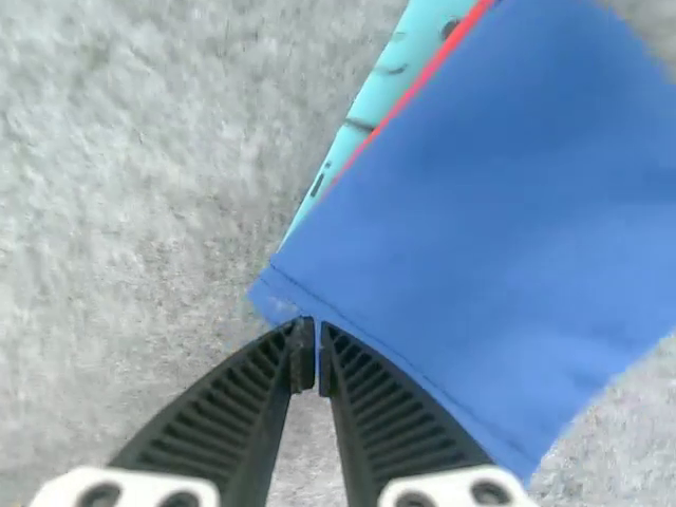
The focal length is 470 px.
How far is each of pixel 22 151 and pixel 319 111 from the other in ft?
0.441

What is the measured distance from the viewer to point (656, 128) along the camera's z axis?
0.180 m

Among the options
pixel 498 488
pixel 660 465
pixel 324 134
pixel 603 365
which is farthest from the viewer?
pixel 660 465

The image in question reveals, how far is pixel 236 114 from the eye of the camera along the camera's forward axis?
0.217 meters

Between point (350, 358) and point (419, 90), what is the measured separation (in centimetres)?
10.4

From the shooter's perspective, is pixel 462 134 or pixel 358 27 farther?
pixel 358 27

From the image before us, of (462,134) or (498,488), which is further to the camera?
(462,134)

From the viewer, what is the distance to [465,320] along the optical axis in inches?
7.76

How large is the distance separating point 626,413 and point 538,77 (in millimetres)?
222

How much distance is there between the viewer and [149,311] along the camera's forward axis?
24.1 centimetres

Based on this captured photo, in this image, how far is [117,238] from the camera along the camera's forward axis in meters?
0.229

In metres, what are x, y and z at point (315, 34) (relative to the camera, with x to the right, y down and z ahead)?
(-0.015, -0.097, 0.210)

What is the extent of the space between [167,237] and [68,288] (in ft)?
0.182

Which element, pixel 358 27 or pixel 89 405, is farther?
pixel 89 405

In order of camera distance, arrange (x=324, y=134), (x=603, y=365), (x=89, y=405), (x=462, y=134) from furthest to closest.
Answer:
1. (x=89, y=405)
2. (x=324, y=134)
3. (x=603, y=365)
4. (x=462, y=134)

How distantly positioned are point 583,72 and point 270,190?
0.139 m

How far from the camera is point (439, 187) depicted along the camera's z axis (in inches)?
7.17

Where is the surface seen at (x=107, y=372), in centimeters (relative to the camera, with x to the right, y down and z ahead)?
(-12.5, 6.1, 24.8)

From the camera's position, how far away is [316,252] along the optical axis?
0.608ft

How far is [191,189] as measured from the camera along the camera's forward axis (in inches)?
8.88

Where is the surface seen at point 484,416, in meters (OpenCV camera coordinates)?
(0.058, 0.070, 0.206)

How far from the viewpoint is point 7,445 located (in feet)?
0.831

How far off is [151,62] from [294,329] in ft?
0.488
